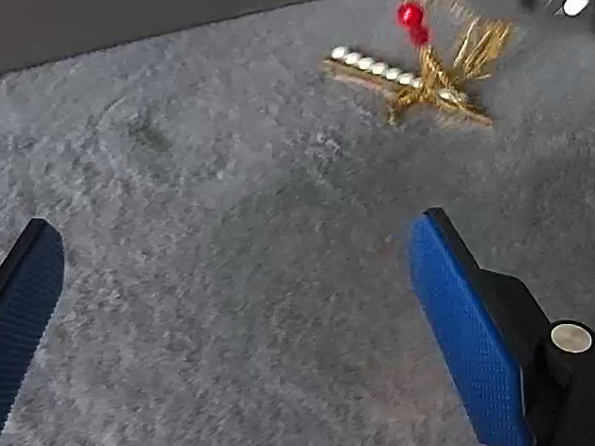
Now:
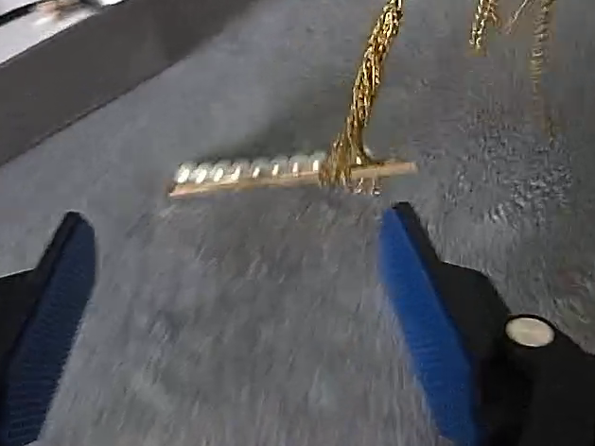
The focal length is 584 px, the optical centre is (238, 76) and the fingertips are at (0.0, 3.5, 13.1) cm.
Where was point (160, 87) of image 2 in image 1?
[333, 4]
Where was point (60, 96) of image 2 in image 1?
out of view
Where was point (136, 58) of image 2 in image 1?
out of view
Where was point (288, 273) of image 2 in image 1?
[419, 134]
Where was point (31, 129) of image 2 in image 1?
[238, 4]
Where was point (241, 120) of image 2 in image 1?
[390, 39]
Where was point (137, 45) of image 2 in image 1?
out of view
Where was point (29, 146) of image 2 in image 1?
[233, 16]
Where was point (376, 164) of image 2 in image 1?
[464, 107]
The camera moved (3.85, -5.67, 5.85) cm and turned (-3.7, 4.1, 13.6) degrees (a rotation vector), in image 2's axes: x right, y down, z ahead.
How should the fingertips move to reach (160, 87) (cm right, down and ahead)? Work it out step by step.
In image 1: (333, 4)
Lens distortion: small
Without the rotation = (333, 4) rotated by (3.7, -4.1, -13.6) degrees = (268, -49)
Shift in y = -49 - 87 = -136 px
Pixels from centre = -49 - 76 = -125 px
Depth = (focal length * move down - pixels from centre * move ahead) / shift = (584 * (-5.67) - (-125) * 5.85) / (-136) = (-3311.28 - (-731.25)) / (-136) = -2580.03 / (-136) = 19.0 cm
Right of the camera = (x - centre x) * depth / focal length = (160 - 238) * 19.0 / 584 = -2.5 cm
Down from the camera = (y - centre y) * depth / focal length = (87 - 76) * 19.0 / 584 = 0.4 cm
From the fingertips = (right, down, depth) - fingertips = (-2.5, 0.4, 19.0) - (0.0, 3.5, 13.1) = (-2.5, -3.1, 5.9) cm
Would the fingertips close on that exact spot? no
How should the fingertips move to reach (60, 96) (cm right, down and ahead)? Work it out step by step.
In image 1: out of view, so can't triangulate
Depth by eye ≈ 16.4 cm
Right of the camera ≈ -5.2 cm
Down from the camera ≈ 0.6 cm
From the fingertips = (right, down, depth) - fingertips = (-5.2, 0.6, 16.4) - (0.0, 3.5, 13.1) = (-5.2, -2.9, 3.3) cm
Would the fingertips close on that exact spot? no
